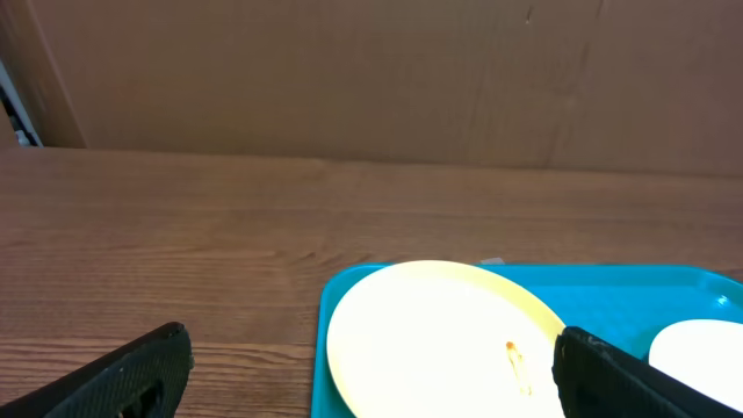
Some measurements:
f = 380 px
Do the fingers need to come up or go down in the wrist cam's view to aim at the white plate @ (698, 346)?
down
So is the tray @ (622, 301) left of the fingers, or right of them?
right
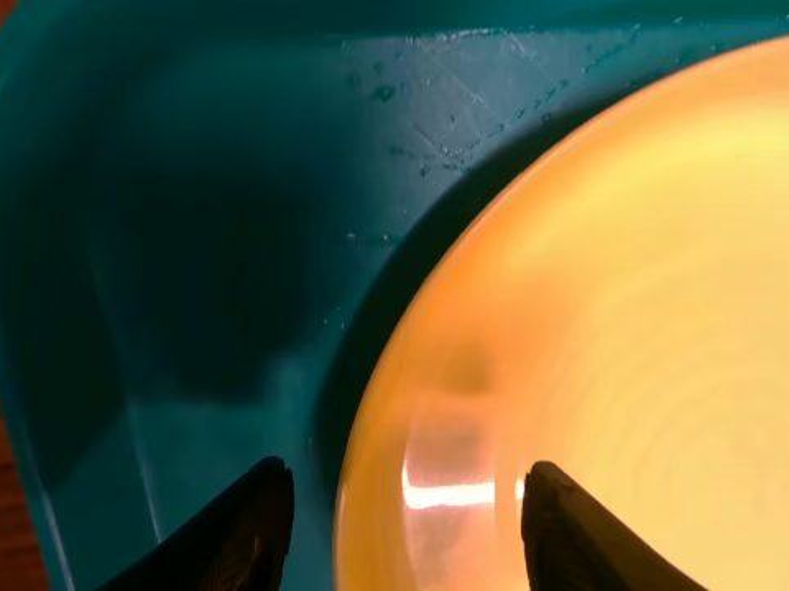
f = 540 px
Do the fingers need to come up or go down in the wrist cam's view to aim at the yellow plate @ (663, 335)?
up
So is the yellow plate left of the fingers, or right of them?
right
